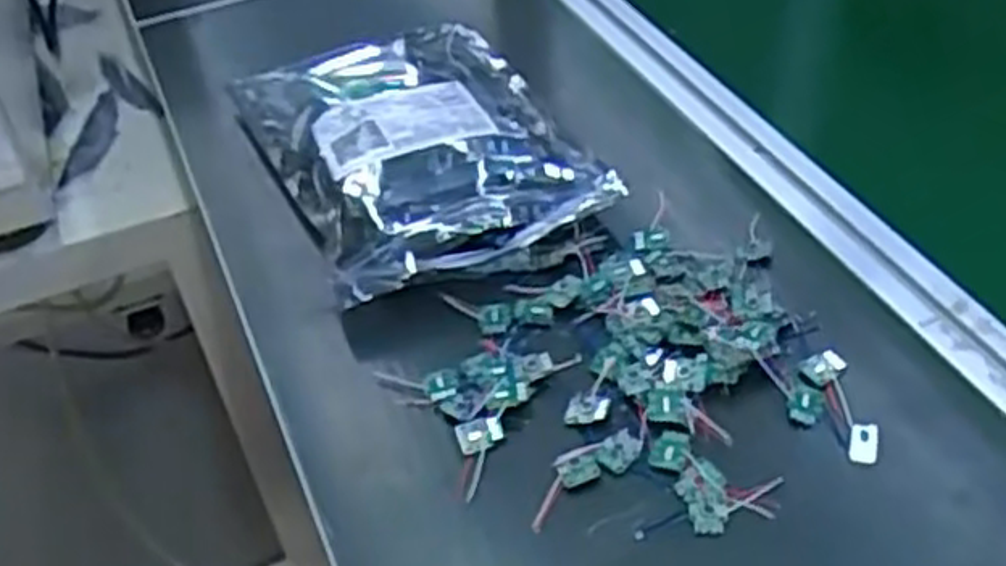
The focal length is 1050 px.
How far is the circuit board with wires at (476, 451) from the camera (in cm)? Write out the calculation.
Edge pixels: (461, 423), (472, 500)
Physical span ≈ 3.6 cm
Apparent span = √((472 - 461)² + (500 - 423)²) = 78 px
Distance = focal length · physical span / apparent span = 1050 · 3.6 / 78 = 48.5 cm
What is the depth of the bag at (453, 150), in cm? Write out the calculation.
Edge pixels: (229, 87), (626, 195)
Physical span ≈ 25.4 cm
Apparent span = √((626 - 229)² + (195 - 87)²) = 411 px
Distance = focal length · physical span / apparent span = 1050 · 25.4 / 411 = 64.9 cm
